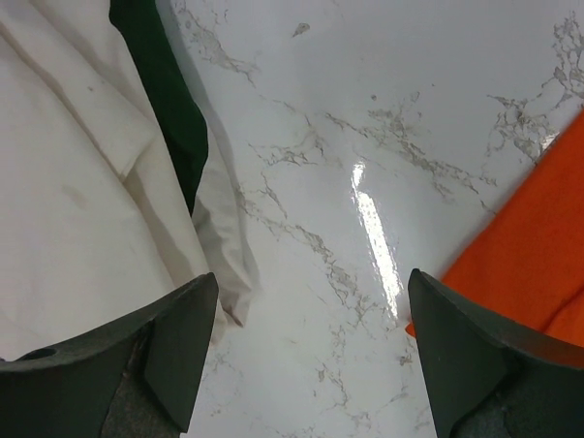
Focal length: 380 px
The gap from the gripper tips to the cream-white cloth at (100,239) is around 16.1 cm.
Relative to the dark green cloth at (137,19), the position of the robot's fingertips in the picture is lower.
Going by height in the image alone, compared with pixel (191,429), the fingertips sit higher.
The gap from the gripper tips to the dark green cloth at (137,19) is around 19.5 cm.
